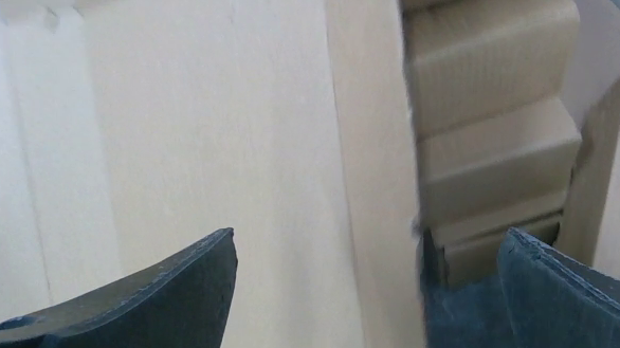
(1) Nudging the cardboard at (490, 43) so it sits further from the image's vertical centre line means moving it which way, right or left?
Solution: right
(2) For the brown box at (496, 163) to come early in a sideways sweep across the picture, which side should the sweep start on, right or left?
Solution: right
